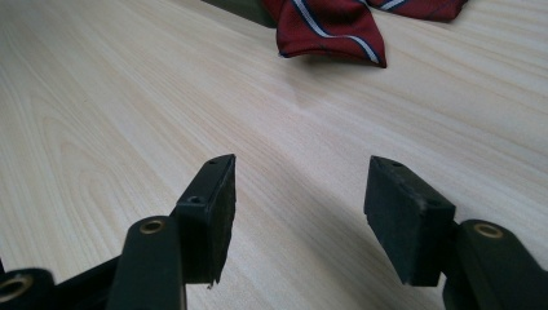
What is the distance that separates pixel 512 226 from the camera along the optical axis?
0.110 m

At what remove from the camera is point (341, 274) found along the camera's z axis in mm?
120

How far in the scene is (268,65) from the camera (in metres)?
0.184

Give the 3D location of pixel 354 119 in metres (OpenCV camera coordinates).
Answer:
(0.043, -0.019, 0.150)

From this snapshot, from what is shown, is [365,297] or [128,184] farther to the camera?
[128,184]

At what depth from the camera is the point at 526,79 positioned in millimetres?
133

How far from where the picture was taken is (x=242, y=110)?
174 millimetres

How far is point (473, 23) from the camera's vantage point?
0.504 ft

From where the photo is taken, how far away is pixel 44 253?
0.555 ft

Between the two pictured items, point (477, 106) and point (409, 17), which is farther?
point (409, 17)

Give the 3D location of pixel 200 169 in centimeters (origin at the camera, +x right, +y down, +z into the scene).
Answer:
(-2.3, 0.5, 8.8)

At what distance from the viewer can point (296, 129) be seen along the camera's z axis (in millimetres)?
157

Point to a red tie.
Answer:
(336, 30)

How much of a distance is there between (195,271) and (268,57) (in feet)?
0.492

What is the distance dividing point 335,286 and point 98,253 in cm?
13.2

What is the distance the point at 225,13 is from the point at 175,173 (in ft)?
0.443

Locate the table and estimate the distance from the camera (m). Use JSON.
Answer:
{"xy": [97, 110], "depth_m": 0.214}

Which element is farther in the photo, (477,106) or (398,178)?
(477,106)

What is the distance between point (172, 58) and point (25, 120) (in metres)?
0.141
